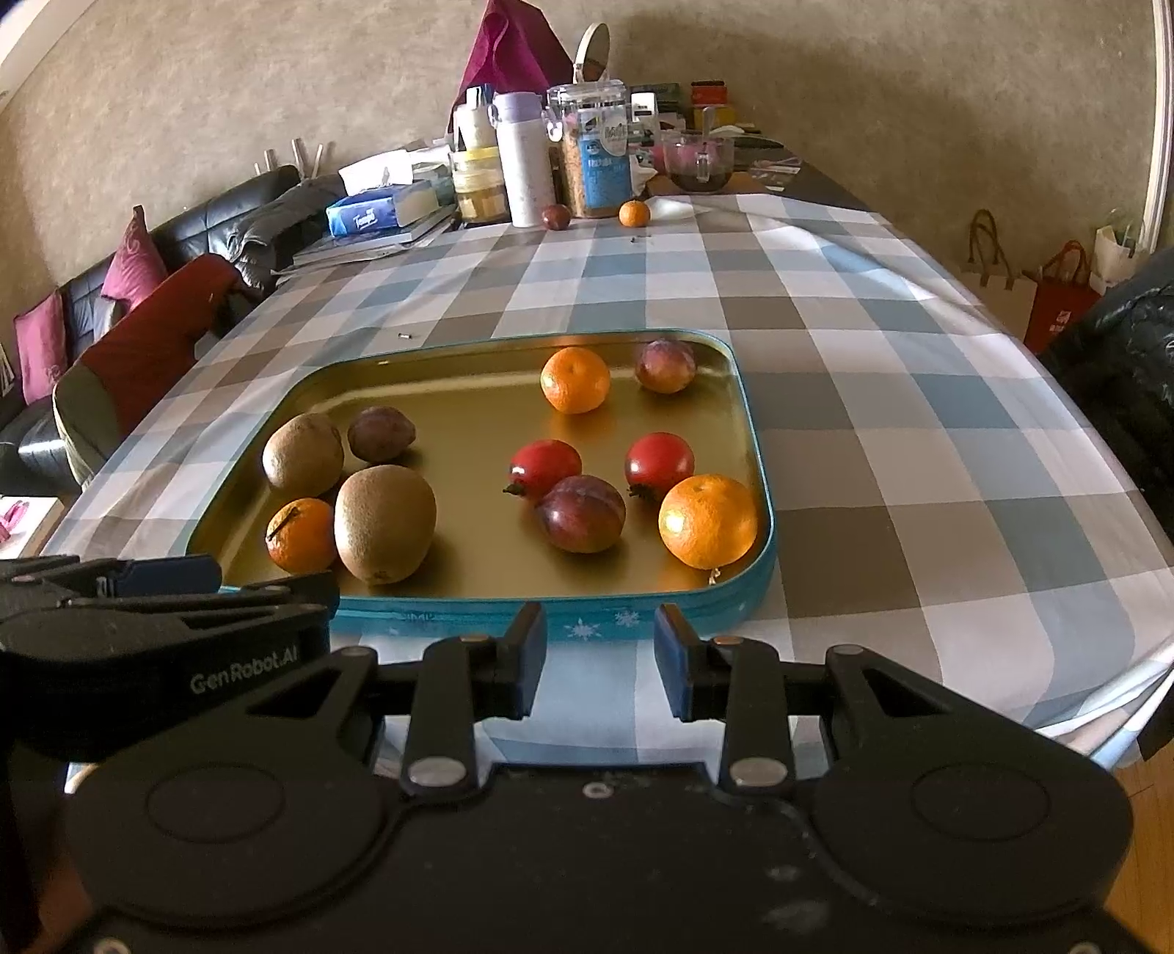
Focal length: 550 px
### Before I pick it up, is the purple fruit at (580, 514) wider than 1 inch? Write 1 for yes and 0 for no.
1

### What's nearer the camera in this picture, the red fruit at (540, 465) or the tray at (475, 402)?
red fruit

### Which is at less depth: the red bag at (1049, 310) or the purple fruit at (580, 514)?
purple fruit

